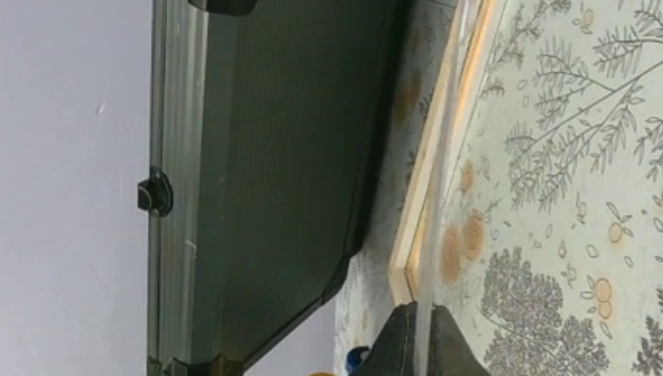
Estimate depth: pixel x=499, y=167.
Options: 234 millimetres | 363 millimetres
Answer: 363 millimetres
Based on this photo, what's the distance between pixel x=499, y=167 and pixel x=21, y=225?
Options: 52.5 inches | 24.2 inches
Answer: 24.2 inches
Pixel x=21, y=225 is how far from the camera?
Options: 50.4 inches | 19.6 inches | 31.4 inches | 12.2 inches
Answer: 31.4 inches
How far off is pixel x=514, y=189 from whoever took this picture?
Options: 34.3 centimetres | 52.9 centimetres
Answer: 34.3 centimetres
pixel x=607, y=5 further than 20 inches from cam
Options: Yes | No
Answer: No
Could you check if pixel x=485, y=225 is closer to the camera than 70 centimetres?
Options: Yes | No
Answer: Yes
